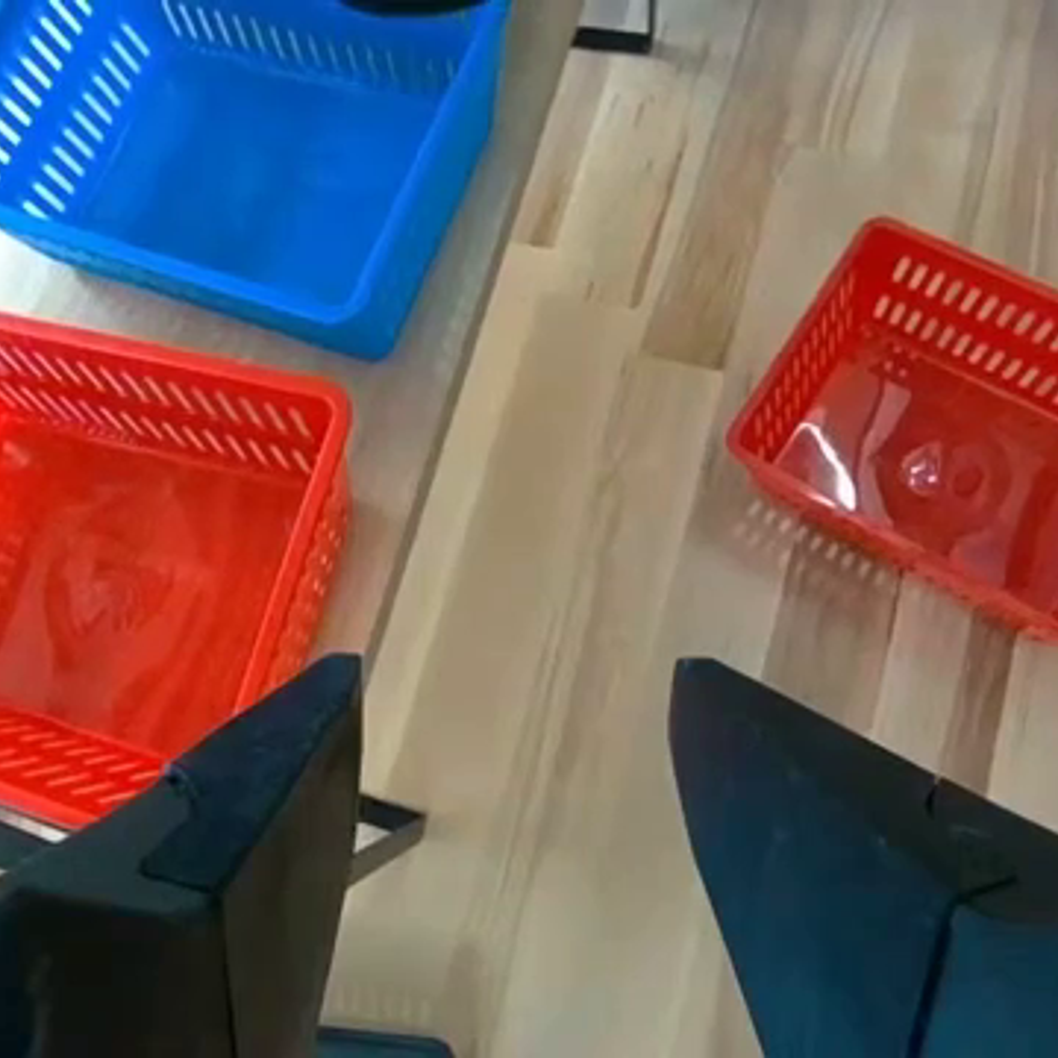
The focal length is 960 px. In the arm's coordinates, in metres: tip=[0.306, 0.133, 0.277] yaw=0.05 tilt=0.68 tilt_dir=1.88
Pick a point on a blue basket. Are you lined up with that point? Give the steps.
Blue basket: pixel (221, 145)
Where the gripper would land if it went straight down: (627, 796)
Gap right in the image ≈ -0.119 m
Gap up in the image ≈ 0.210 m
Image right, in the arm's axes = (cos(yaw), sin(yaw)) = (cos(0.05), sin(0.05)) = (0.999, 0.050)
Image up, in the arm's axes = (-sin(yaw), cos(yaw)) = (-0.050, 0.999)
Move = gap right * image right + gap up * image up = -0.119 * (0.999, 0.050) + 0.210 * (-0.050, 0.999) = (-0.129, 0.204) m
New position = tip + move = (0.306, 0.133) + (-0.129, 0.204) = (0.177, 0.337) m
Length of the move = sqrt((-0.129)^2 + 0.204^2) = 0.241 m
Lined up (within 0.02 m)? 0.241 >= 0.02, so no
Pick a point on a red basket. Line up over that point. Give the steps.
Red basket: pixel (19, 598)
Where the gripper would land if it went straight down: (627, 796)
Gap right in the image ≈ -0.174 m
Gap up in the image ≈ 0.055 m
Image right, in the arm's axes = (cos(yaw), sin(yaw)) = (cos(0.05), sin(0.05)) = (0.999, 0.050)
Image up, in the arm's axes = (-sin(yaw), cos(yaw)) = (-0.050, 0.999)
Move = gap right * image right + gap up * image up = -0.174 * (0.999, 0.050) + 0.055 * (-0.050, 0.999) = (-0.177, 0.046) m
New position = tip + move = (0.306, 0.133) + (-0.177, 0.046) = (0.129, 0.179) m
Length of the move = sqrt((-0.177)^2 + 0.046^2) = 0.183 m
Lined up to begin with (within 0.02 m)? 0.183 >= 0.02, so no
